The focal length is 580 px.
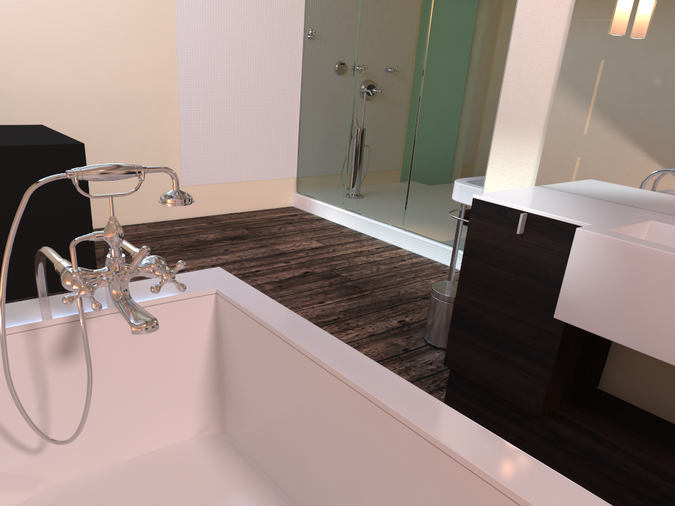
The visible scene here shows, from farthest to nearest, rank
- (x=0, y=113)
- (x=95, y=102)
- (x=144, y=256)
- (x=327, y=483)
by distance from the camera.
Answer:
(x=95, y=102) > (x=0, y=113) > (x=327, y=483) > (x=144, y=256)

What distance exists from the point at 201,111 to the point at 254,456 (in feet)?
11.4

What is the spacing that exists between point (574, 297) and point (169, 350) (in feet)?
3.56

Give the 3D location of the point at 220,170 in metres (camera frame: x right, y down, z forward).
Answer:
(-0.93, -0.84, 4.64)

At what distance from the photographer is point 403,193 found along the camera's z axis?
4131 millimetres

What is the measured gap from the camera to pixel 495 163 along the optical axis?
2252 mm

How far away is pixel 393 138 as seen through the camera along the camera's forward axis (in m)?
4.12

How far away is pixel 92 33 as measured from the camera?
3.77 meters

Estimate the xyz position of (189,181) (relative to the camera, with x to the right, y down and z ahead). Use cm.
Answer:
(-114, -73, 451)

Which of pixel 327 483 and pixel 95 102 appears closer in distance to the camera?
pixel 327 483

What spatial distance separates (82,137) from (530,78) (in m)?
3.04

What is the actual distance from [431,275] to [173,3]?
101 inches

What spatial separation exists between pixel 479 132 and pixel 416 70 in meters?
0.67

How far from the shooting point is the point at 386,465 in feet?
3.57

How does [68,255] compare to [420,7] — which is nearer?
[68,255]

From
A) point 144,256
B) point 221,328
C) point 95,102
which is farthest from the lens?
point 95,102

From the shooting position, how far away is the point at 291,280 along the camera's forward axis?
3456mm

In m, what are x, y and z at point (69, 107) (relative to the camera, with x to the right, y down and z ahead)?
(-1.75, -1.11, 3.81)

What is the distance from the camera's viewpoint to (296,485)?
1326 millimetres

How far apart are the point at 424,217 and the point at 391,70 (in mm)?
1036

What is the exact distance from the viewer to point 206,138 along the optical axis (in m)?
4.48

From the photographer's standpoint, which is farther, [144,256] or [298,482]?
[298,482]

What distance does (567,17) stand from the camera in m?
1.94
